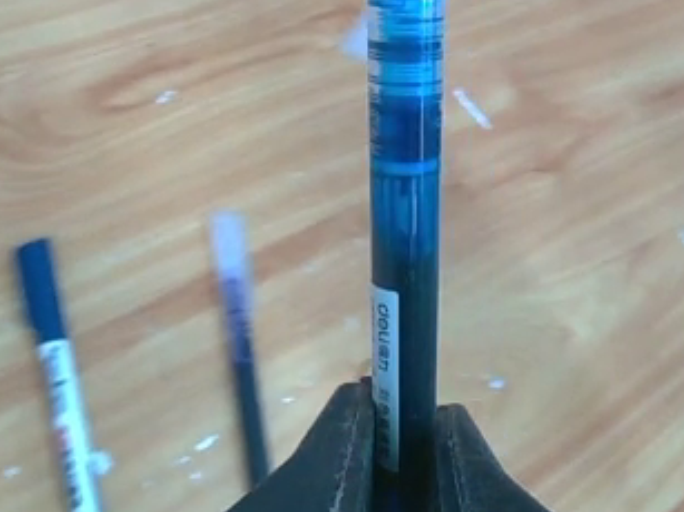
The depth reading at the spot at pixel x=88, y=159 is 367 mm.
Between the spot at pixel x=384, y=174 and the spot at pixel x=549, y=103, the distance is 380 mm.
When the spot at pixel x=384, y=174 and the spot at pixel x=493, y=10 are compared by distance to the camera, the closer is the spot at pixel x=384, y=174.
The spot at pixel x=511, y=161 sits 448 mm from the camera.
